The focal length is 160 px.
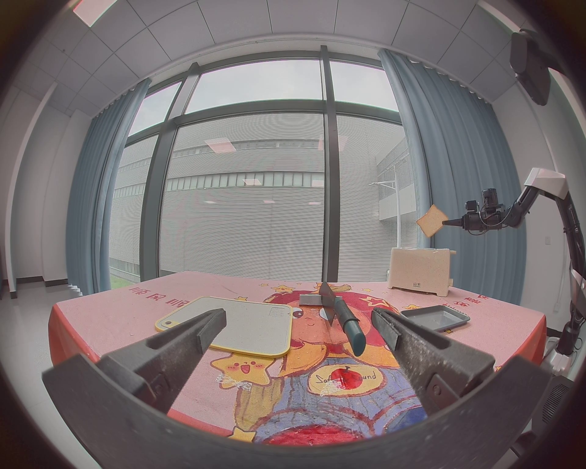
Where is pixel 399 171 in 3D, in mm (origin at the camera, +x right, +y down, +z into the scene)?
(774, -451, 980)

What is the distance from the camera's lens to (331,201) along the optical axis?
94.6 centimetres

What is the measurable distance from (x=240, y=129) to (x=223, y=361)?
137.9 cm

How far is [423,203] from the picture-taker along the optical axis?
806 mm

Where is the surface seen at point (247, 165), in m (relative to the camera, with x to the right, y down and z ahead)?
(-0.321, -0.479, 1.055)

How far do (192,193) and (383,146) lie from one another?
1488 mm

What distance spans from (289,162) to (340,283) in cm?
83.4

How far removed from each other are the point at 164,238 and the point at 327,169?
4.437ft

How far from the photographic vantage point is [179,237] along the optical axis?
1.066m

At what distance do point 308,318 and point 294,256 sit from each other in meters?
0.671

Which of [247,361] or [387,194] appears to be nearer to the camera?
[247,361]

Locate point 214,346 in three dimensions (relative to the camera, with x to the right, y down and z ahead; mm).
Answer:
(-120, 173, 198)

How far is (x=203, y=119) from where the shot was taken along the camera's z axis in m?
1.089

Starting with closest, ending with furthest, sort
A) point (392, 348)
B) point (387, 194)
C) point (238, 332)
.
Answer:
point (392, 348), point (238, 332), point (387, 194)

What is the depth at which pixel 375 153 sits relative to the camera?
101.4 centimetres

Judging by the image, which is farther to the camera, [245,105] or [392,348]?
[245,105]

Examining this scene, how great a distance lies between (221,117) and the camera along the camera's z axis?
1089 millimetres

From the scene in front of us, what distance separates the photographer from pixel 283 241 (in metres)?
1.010

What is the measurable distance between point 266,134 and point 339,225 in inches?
33.20

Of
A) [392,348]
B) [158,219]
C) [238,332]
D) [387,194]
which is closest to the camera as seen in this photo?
[392,348]

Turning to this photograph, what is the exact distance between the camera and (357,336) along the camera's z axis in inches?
7.11

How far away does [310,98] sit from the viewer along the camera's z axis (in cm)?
102.7
